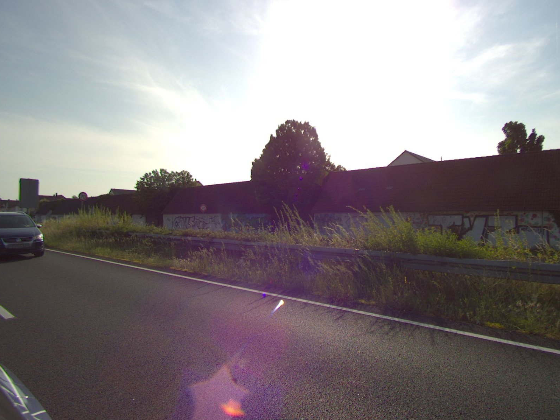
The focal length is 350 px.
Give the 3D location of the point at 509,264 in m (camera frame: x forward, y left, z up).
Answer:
(5.67, -3.78, -0.87)

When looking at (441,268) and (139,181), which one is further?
(139,181)

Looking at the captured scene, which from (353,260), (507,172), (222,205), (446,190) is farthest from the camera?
(222,205)

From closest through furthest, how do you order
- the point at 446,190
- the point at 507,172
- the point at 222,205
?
the point at 507,172, the point at 446,190, the point at 222,205

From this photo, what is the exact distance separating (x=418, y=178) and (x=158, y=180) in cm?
4115

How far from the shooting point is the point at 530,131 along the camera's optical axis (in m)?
32.5

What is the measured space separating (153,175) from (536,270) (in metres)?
57.8

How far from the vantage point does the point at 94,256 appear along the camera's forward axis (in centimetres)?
1326

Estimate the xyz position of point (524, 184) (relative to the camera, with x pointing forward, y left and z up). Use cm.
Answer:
(2267, -1612, 160)

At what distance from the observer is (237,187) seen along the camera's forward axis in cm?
4606

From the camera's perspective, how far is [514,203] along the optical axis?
22211 millimetres

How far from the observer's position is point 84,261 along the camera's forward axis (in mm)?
11956

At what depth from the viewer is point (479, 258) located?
597cm

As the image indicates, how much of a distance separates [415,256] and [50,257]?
12823 millimetres

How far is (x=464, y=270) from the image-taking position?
611 cm

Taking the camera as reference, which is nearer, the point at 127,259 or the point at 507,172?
the point at 127,259

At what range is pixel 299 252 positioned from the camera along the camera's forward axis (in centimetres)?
816

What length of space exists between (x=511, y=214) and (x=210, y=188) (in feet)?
124

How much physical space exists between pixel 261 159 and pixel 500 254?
95.4 feet

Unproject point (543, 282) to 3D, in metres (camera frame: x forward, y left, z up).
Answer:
(5.58, -4.28, -1.14)

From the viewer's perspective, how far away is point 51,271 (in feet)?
31.6

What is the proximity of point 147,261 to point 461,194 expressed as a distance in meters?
22.4

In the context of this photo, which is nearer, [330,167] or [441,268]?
[441,268]
